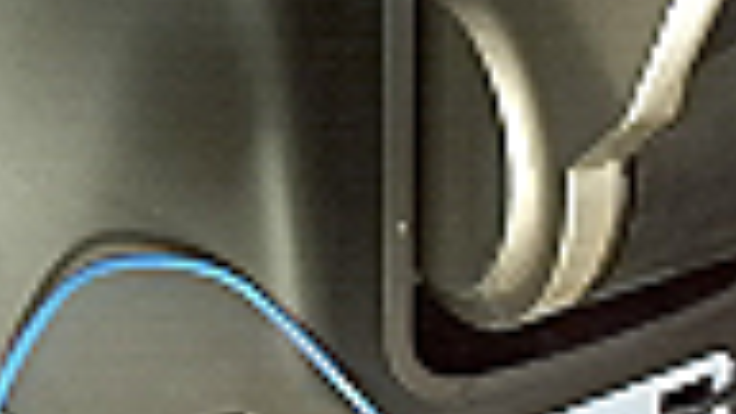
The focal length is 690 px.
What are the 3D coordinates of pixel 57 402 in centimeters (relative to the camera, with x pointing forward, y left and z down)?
(23.2, 10.6, 6.7)

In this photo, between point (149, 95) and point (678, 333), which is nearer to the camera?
point (149, 95)

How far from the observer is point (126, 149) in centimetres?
22.1

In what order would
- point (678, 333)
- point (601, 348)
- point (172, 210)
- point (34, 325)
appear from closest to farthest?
point (34, 325) < point (172, 210) < point (601, 348) < point (678, 333)

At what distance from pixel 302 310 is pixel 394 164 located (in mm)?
74

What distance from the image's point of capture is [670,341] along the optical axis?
0.368 m

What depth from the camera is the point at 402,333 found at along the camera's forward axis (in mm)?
251

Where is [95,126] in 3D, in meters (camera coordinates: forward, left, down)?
(0.215, 0.087, -0.026)

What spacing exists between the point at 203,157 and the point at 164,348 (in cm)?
7.0

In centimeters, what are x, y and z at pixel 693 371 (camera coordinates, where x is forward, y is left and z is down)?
(37.7, -17.4, 8.8)

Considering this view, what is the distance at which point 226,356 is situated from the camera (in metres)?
0.255

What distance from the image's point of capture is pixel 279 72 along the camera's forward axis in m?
0.231

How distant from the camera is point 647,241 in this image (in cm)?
20.0

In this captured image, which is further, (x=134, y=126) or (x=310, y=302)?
(x=310, y=302)

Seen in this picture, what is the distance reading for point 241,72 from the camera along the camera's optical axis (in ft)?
0.752

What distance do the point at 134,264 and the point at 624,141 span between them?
150mm

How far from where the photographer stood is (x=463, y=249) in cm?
21.7

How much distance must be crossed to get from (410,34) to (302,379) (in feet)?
0.470

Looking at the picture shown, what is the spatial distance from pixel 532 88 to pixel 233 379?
156 millimetres

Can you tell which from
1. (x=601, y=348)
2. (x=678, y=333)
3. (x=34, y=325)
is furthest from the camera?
(x=678, y=333)

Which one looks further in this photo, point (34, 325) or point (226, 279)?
point (226, 279)

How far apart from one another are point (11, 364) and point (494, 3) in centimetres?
16.8

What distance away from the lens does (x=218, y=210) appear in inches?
9.44
